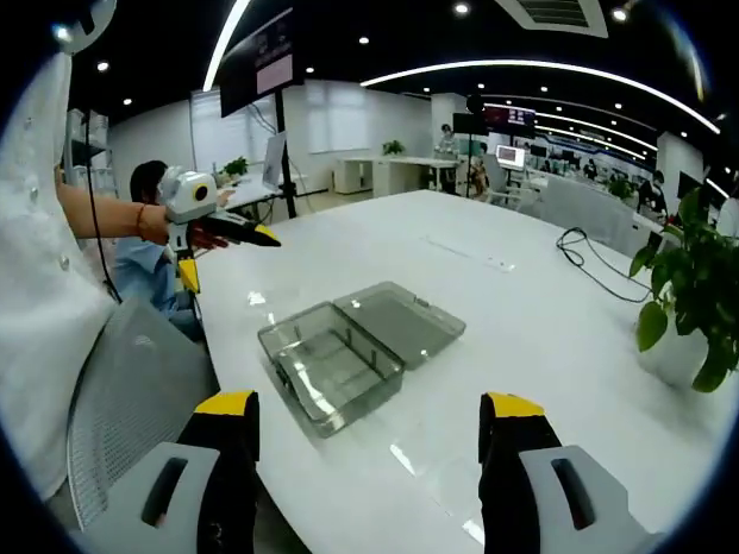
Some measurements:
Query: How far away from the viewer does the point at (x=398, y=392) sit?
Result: ~269 mm
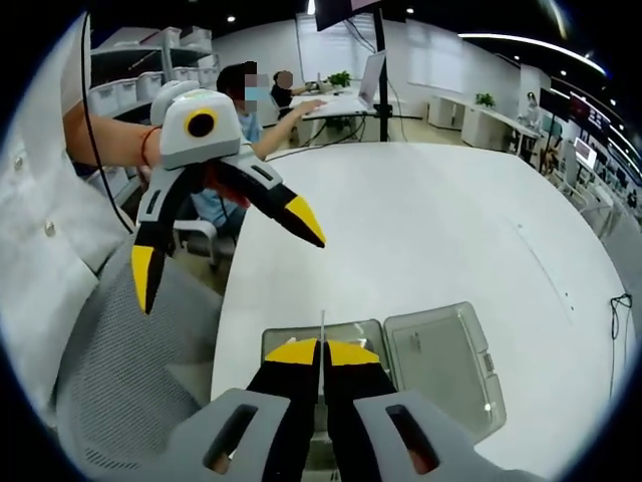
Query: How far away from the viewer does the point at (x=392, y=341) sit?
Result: ~185 mm
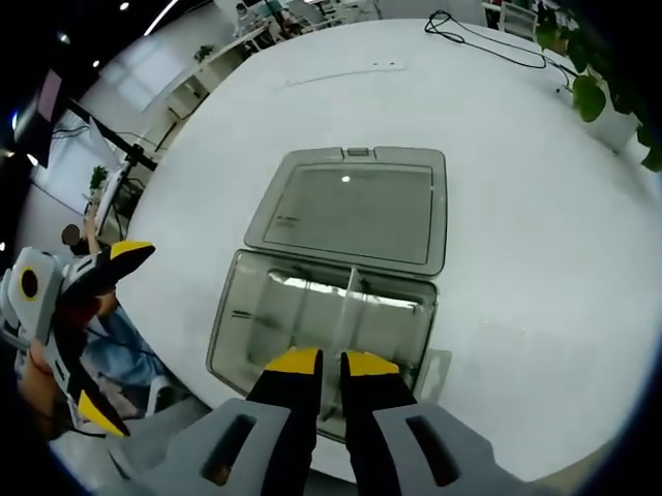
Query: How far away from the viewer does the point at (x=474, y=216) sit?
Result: ~162 mm
